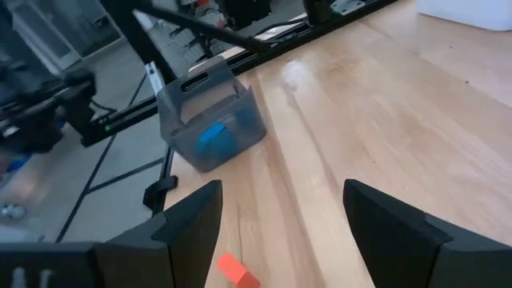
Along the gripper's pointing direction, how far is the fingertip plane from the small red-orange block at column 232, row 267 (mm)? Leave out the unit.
84
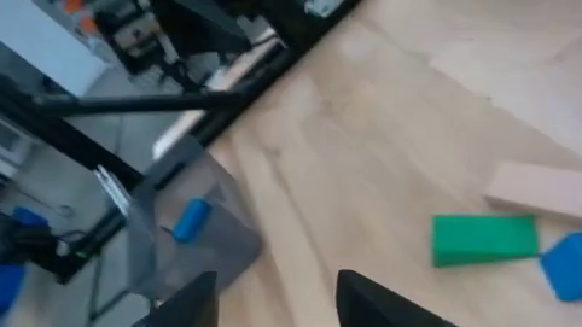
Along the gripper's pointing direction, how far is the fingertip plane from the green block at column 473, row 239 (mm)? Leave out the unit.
138
